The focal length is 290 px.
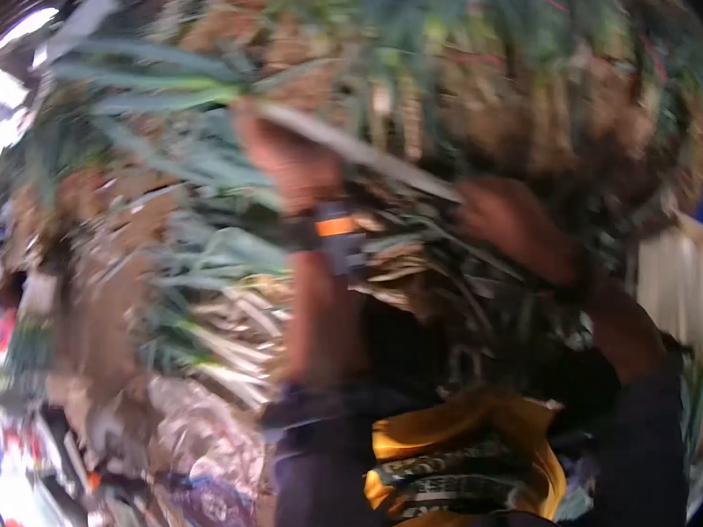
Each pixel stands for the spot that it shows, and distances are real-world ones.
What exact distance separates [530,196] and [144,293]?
123.2cm

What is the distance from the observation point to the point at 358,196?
30.15 inches

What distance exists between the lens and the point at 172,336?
881mm

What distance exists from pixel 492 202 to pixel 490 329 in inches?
18.17

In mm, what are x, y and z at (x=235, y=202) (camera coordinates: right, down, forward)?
(-326, -173, 767)

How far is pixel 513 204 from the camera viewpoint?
0.280 m

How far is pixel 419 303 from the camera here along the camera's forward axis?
0.765 meters

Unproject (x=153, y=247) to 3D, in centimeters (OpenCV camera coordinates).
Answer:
(-77.8, -6.2, 95.7)

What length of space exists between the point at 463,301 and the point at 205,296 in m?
0.777

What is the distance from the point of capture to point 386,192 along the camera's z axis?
0.753 metres

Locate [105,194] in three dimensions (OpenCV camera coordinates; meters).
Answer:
(-1.264, -0.365, 1.074)

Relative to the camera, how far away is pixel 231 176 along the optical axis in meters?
0.791

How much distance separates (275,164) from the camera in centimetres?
27.5

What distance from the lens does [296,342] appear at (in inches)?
11.63

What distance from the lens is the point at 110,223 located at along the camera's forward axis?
3.487 ft

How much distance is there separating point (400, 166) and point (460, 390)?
651mm
